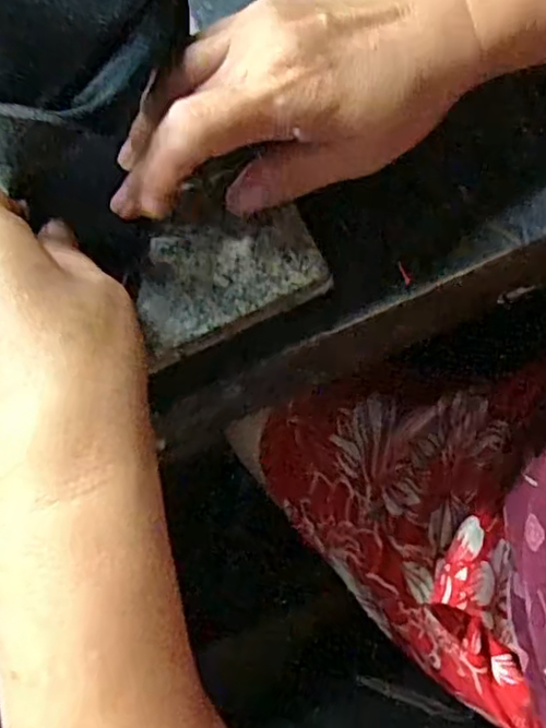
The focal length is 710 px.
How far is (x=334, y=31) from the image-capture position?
25.1cm

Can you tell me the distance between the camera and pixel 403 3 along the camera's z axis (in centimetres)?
25.6

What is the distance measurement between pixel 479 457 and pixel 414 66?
248mm

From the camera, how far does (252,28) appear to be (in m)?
0.260

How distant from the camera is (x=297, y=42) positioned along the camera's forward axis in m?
0.244

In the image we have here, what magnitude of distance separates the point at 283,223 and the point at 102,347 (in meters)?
0.109

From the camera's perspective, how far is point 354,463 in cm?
47.1

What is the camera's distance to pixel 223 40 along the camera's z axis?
26.7 centimetres

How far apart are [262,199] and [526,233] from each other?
117mm

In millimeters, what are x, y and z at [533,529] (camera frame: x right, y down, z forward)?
(137, 86, 363)

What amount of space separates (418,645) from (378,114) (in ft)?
1.093

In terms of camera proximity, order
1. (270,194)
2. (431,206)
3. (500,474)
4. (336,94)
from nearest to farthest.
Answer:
(336,94), (270,194), (431,206), (500,474)

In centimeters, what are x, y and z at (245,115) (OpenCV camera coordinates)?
(-0.8, -8.7, 24.3)

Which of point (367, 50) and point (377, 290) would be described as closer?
point (367, 50)

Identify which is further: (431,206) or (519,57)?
(431,206)

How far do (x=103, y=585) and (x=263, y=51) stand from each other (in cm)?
18.1

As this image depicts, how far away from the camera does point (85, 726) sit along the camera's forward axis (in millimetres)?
192

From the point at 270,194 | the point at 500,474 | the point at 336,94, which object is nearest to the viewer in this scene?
the point at 336,94

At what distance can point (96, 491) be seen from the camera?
20.6 centimetres

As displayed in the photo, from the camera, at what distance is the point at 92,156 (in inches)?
11.78

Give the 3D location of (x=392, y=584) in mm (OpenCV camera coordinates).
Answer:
(77, 135, 446)

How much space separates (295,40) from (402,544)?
300mm

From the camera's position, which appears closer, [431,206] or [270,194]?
[270,194]
